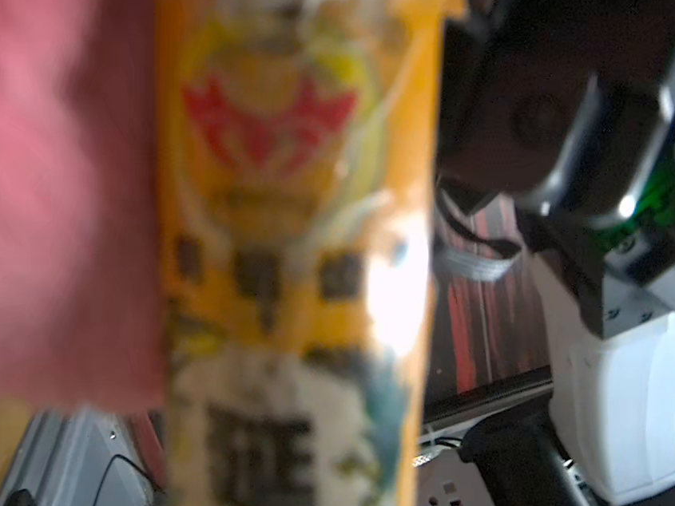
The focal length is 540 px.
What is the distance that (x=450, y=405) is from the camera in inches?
30.51

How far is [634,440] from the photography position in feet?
1.029

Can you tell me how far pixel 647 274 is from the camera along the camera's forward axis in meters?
0.222

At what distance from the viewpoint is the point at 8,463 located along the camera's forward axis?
43.0cm

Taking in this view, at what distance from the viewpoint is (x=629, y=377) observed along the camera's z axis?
27.8 centimetres

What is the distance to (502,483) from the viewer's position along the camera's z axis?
373 millimetres

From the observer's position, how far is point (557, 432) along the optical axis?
0.357m
